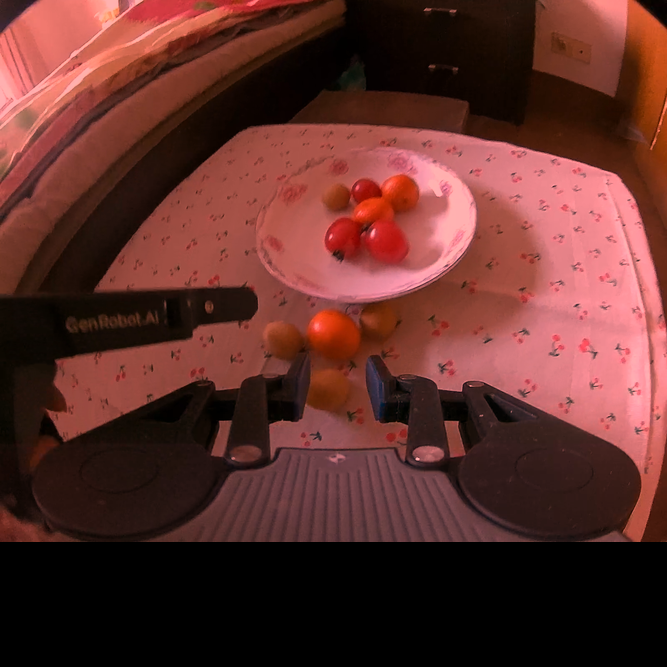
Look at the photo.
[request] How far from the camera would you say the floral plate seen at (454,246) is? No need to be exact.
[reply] approximately 221 millimeters
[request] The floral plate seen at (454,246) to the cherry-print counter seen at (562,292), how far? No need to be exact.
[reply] approximately 103 millimeters
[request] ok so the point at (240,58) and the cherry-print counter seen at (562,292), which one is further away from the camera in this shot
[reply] the point at (240,58)
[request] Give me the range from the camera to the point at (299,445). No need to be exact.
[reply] approximately 186 millimeters
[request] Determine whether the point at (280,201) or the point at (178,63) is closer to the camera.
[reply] the point at (280,201)
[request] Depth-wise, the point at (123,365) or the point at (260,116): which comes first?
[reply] the point at (123,365)
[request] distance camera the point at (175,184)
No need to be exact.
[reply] approximately 405 millimeters
